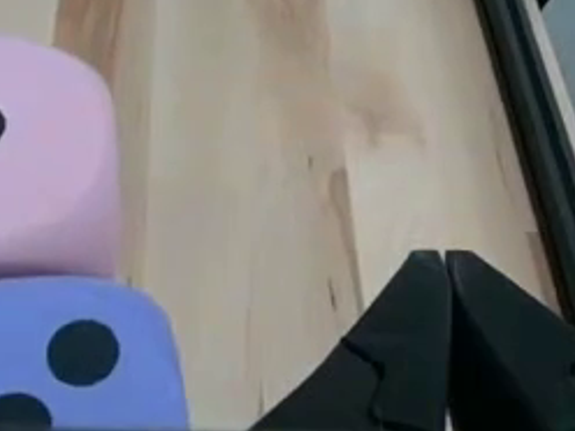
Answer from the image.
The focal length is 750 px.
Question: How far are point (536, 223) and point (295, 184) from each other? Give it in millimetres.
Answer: 120 millimeters

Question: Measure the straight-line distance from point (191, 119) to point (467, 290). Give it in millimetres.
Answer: 263 millimeters

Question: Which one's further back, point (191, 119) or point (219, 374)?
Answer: point (191, 119)

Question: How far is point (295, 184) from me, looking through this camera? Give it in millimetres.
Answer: 334 millimeters

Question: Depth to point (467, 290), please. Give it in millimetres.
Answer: 89 millimeters

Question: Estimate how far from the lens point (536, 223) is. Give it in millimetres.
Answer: 356 millimeters

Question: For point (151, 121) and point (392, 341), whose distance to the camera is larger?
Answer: point (151, 121)

